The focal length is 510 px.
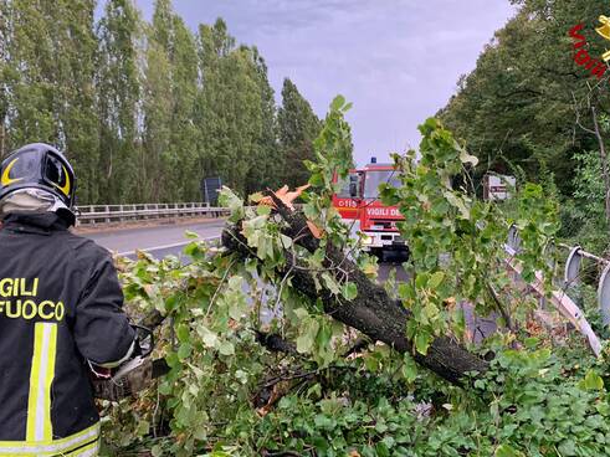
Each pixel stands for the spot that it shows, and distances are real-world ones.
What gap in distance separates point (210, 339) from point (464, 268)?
1.45 meters

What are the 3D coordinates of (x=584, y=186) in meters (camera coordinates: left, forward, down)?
(-5.66, 10.15, -0.84)

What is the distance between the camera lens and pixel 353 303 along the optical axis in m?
2.20

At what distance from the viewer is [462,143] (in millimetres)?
2539

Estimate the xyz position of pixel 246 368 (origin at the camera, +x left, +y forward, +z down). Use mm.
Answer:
(289, 2579, 697)

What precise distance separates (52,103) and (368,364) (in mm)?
29328

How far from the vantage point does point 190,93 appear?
4120 cm

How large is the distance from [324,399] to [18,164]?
62.2 inches

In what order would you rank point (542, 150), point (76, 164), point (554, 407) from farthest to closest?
point (76, 164), point (542, 150), point (554, 407)

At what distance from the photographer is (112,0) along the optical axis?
33597 millimetres

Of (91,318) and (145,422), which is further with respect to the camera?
(145,422)

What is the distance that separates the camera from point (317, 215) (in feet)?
6.98

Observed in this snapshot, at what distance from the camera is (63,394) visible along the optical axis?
1725 millimetres

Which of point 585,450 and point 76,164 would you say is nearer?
point 585,450

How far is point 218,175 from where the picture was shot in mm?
45824

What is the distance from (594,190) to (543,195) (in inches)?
270

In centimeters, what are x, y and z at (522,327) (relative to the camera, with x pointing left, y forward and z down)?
(-137, 318, 62)

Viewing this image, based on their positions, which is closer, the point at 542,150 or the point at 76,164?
the point at 542,150

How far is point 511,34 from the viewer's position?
27495 mm

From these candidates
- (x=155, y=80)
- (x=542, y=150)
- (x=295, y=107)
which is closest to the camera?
(x=542, y=150)

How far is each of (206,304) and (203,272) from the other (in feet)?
0.51

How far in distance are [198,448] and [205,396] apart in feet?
0.83

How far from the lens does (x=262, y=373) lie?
2.75m
